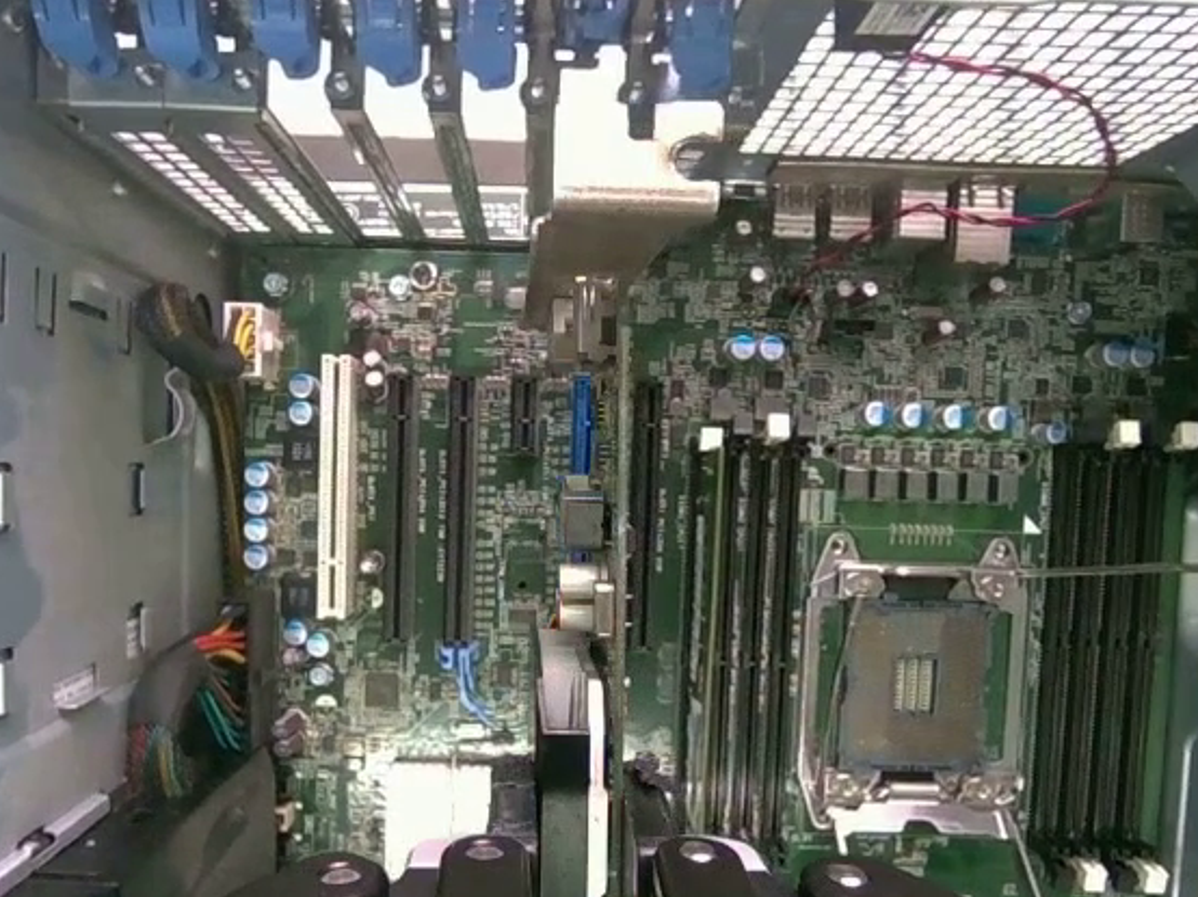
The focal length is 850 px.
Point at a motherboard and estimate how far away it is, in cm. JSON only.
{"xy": [881, 476], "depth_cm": 28.1}
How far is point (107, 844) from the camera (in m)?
0.19
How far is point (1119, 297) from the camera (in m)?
0.28
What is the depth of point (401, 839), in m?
0.29
